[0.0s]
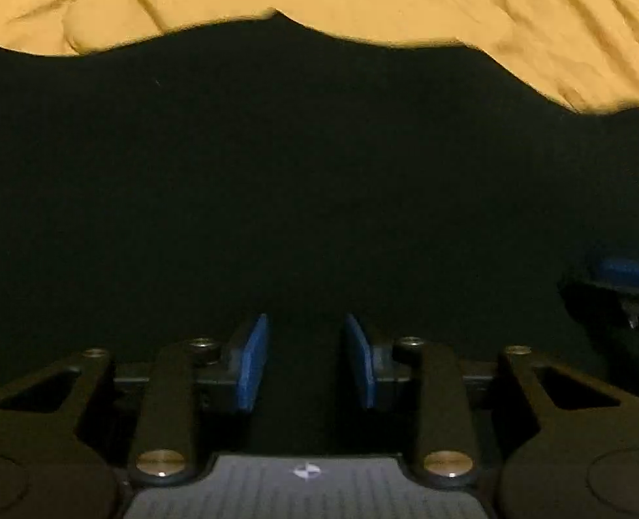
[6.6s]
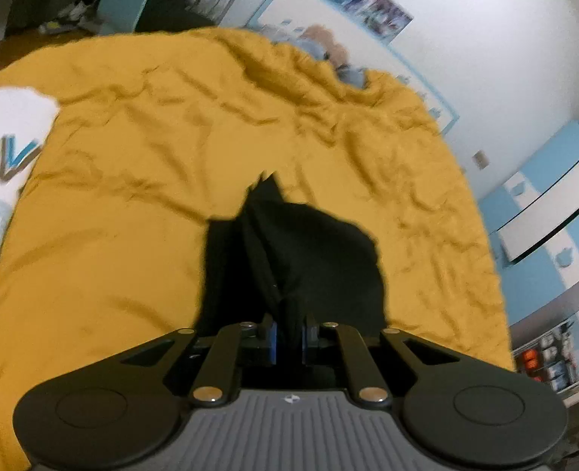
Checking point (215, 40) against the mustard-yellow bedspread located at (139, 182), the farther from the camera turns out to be point (215, 40).
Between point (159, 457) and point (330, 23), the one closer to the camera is point (159, 457).
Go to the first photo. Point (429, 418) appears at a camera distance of 0.074 metres.
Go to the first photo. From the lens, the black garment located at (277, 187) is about 0.199 metres away.
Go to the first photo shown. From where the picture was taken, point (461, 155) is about 0.237 metres away.
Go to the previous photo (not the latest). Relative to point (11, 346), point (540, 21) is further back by 0.225 metres.
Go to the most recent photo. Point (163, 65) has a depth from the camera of 0.447 metres.
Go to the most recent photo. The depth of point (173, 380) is 0.067 metres.
